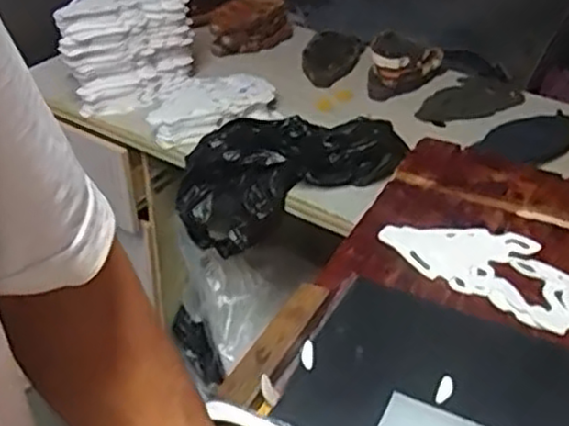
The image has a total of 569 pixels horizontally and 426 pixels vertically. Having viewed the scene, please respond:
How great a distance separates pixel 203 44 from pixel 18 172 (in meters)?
1.236

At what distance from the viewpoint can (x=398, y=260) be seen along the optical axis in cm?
79.2

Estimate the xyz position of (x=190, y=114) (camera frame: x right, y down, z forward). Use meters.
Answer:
(-0.160, -0.168, 1.234)

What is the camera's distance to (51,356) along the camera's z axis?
419 mm

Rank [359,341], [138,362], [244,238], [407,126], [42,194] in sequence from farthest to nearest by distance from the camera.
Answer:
[407,126], [244,238], [359,341], [138,362], [42,194]

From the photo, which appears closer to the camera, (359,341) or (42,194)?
(42,194)

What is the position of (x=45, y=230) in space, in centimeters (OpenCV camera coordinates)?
(-11.6, 0.9, 35.4)

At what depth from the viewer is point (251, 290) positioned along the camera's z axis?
1.434m

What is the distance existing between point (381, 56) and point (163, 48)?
1.390ft

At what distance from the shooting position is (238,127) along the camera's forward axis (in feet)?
3.872

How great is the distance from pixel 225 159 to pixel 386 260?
0.417 meters

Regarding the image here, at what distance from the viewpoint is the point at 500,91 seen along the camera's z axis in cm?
142.7

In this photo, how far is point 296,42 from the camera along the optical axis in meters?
1.562

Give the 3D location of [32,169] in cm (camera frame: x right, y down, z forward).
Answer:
(-11.7, -2.0, 33.9)

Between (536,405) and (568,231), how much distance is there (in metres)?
0.284

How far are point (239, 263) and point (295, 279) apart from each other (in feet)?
0.396

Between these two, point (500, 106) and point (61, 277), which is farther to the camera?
point (500, 106)

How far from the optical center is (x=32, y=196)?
34.4cm

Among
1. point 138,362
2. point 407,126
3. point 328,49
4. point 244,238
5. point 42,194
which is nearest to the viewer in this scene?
point 42,194

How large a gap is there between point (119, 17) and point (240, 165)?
0.362 metres

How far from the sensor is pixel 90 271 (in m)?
0.372

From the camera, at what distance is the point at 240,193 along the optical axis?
1133 millimetres

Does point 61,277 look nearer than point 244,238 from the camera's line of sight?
Yes
